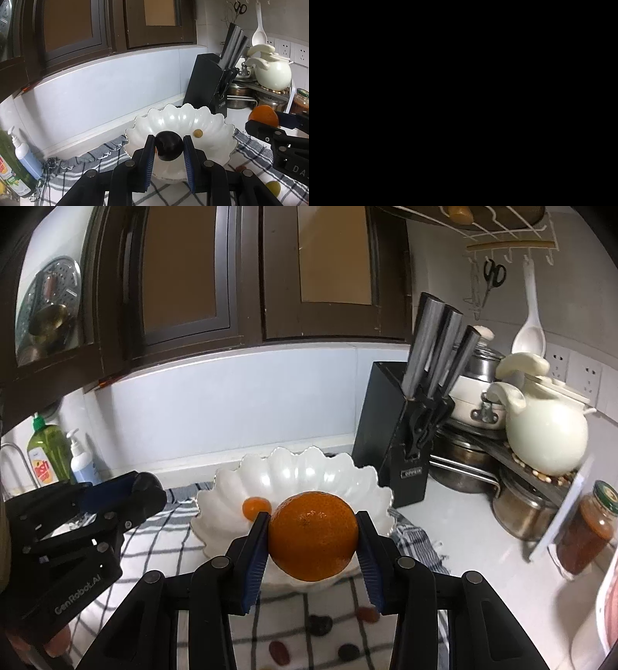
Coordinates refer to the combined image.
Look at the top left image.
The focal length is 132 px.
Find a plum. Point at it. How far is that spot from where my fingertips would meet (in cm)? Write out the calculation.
Where the fingertips would meet: at (168, 139), depth ≈ 13.1 cm
Plum: at (169, 145), depth ≈ 11.3 cm
Ahead = object depth - fingertip depth = 11.3 - 13.1 = -1.8 cm
Right of the fingertips ≈ 0.1 cm
Down from the fingertips ≈ 0.1 cm
Straight-line distance = √(ahead² + right² + down²) = √((-1.8)² + 0.1² + 0.1²) = 1.8 cm
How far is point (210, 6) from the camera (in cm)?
46.9
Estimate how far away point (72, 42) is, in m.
0.34
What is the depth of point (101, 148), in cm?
35.2
